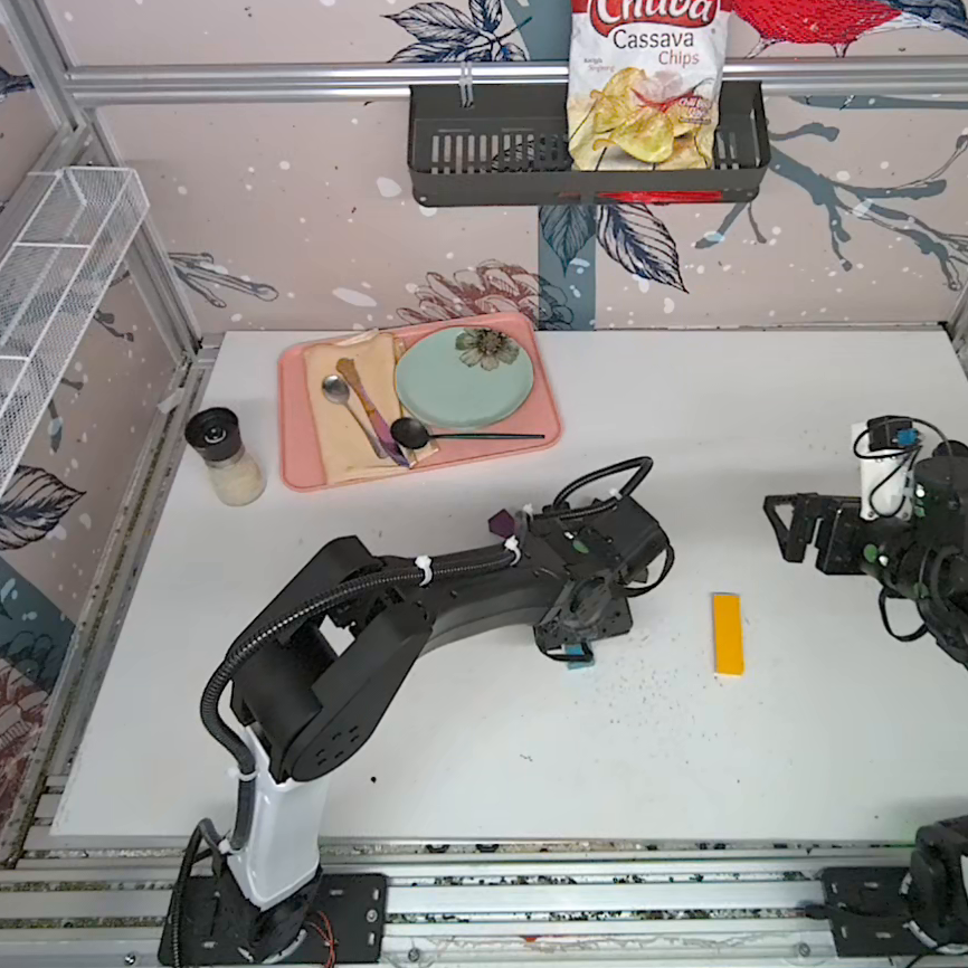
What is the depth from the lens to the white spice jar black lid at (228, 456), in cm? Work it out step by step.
Actual size ≈ 14.2 cm
Edges: (201, 408), (254, 504)
Apparent size = sqrt((254 - 201)^2 + (504 - 408)^2) = 110 px
Focal length ≈ 810 px
Depth = focal length * actual size / apparent size = 810 * 14.2 / 110 = 104.6 cm
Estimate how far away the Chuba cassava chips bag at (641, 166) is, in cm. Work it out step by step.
Actual size ≈ 15.4 cm
Edges: (571, 165), (711, 168)
Apparent size = sqrt((711 - 571)^2 + (168 - 165)^2) = 140 px
Depth = focal length * actual size / apparent size = 810 * 15.4 / 140 = 89.1 cm
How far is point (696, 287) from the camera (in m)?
1.219
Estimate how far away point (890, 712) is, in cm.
87.9
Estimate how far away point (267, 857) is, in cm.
59.2
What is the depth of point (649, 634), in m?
0.926
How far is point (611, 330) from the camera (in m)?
1.265
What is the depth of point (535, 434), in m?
1.104
